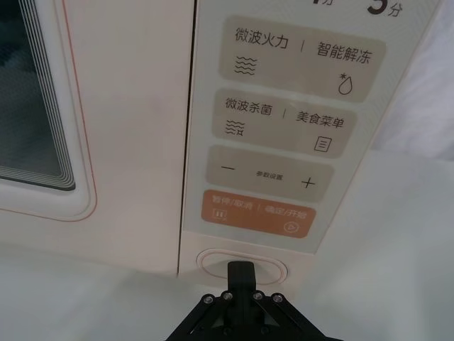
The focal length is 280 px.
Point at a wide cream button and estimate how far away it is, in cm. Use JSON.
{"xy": [213, 262], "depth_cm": 17.5}
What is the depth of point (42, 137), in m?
0.143
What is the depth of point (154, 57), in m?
0.108
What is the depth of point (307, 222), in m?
0.147
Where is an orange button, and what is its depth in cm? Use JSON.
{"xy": [257, 212], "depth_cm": 14.6}
